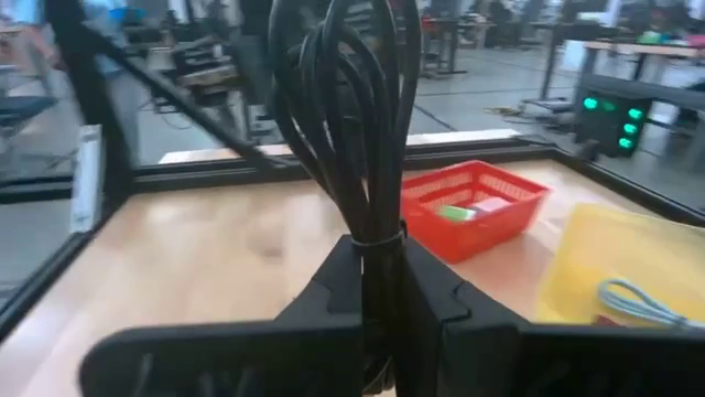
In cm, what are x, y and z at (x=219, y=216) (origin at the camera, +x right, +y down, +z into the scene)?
(-17.6, 2.4, 48.0)

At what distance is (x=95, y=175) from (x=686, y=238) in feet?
2.175

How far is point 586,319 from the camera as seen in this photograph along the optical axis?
0.309 metres

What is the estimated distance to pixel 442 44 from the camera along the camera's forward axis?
16.489ft

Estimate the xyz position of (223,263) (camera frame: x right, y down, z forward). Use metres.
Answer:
(-0.139, 0.069, 0.388)

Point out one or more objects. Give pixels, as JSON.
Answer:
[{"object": "bundled black cord", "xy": [358, 121]}]

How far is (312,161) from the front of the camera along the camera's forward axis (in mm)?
95

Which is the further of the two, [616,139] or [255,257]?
[616,139]

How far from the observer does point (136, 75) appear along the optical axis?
1.585ft

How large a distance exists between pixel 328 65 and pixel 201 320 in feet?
0.968

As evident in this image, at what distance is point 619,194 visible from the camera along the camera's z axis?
522 millimetres

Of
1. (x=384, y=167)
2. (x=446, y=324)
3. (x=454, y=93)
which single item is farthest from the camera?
(x=454, y=93)

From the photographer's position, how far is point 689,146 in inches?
118.08

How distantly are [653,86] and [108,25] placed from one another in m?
3.825

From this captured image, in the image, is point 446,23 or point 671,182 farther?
point 446,23

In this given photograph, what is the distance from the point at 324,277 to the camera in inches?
2.98

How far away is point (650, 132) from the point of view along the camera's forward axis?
3254mm

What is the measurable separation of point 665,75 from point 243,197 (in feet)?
13.313
